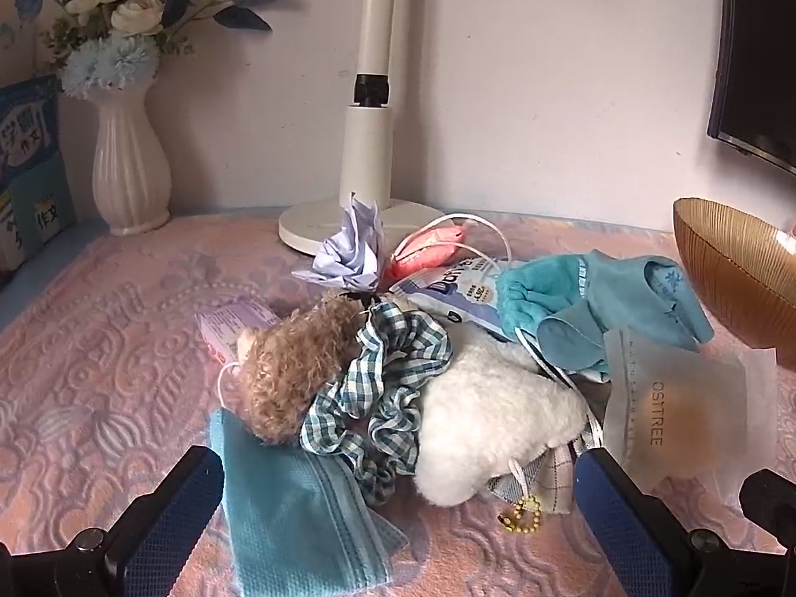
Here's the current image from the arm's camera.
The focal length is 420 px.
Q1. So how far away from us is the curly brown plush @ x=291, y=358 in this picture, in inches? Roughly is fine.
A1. 6

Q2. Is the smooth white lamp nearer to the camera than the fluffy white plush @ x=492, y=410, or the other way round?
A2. fluffy white plush

